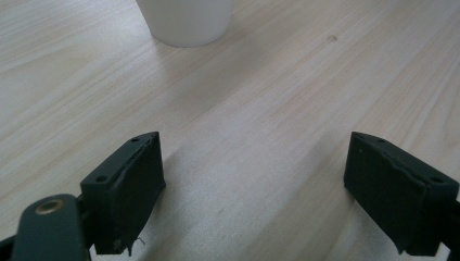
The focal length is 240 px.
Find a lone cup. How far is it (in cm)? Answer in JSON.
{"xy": [187, 19], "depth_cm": 12.5}
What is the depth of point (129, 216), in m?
0.067
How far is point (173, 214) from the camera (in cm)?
10.0
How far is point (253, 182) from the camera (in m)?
0.106
